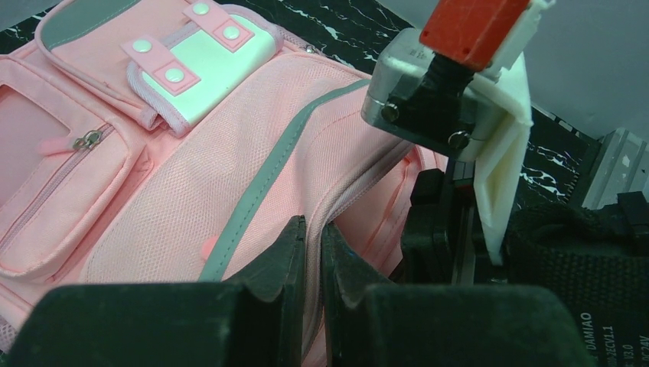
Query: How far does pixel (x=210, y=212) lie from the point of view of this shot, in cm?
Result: Around 18.5 centimetres.
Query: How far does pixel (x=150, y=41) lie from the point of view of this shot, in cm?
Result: Around 24.3 centimetres.
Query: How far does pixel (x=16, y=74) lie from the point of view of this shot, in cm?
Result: Around 23.2 centimetres.
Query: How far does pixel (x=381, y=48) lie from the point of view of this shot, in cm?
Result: Around 50.2 centimetres.
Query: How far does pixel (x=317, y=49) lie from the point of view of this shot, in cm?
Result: Around 48.1 centimetres.
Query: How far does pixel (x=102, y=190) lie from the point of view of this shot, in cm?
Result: Around 20.1 centimetres.
